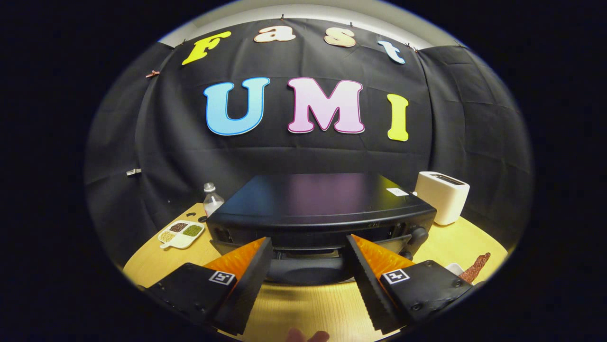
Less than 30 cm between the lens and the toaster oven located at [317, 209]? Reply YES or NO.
YES
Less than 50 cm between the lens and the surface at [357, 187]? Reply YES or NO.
YES
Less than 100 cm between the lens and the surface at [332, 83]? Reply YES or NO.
YES
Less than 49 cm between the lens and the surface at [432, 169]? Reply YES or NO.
NO
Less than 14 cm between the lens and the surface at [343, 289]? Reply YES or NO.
NO
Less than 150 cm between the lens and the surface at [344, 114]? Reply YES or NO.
YES
